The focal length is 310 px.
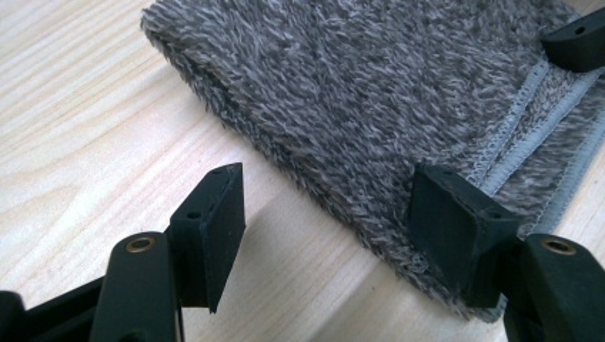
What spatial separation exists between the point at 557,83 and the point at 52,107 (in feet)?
0.70

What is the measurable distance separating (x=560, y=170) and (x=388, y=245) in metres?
0.06

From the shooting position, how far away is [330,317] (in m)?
0.10

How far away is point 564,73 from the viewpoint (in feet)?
0.42

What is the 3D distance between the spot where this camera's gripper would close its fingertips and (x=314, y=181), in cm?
1.6

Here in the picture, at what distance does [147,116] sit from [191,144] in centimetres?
2.6

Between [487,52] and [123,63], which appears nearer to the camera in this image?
[487,52]

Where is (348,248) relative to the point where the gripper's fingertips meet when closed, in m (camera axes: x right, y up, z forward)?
(0.007, -0.020, -0.005)

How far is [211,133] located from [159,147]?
0.072ft

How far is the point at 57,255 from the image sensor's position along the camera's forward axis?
4.31 inches

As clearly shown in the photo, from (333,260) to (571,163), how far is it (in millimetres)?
84

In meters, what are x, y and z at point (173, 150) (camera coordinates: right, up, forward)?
(-0.052, 0.009, 0.125)

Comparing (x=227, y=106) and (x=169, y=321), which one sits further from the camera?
(x=227, y=106)

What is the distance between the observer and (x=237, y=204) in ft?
0.29

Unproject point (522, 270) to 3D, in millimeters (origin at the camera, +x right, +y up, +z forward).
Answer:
(44, -20, 62)

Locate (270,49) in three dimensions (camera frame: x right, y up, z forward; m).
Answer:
(-0.011, 0.043, 0.109)

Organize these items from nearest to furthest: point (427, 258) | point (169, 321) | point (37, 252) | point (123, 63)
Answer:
point (169, 321)
point (427, 258)
point (37, 252)
point (123, 63)

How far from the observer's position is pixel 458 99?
0.11m

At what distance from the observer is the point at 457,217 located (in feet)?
0.24

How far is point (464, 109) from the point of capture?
111mm

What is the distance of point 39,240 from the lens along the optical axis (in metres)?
0.11

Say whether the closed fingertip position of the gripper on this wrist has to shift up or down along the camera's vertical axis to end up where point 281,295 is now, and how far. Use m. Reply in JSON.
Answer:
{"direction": "down", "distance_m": 0.034}

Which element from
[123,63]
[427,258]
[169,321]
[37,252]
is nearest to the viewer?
[169,321]

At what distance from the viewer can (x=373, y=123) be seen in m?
0.11

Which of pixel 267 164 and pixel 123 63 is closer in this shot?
pixel 267 164

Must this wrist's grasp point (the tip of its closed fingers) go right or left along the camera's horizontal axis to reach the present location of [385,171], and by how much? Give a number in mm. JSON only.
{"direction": "right", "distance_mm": 17}

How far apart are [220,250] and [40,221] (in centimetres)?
8.8
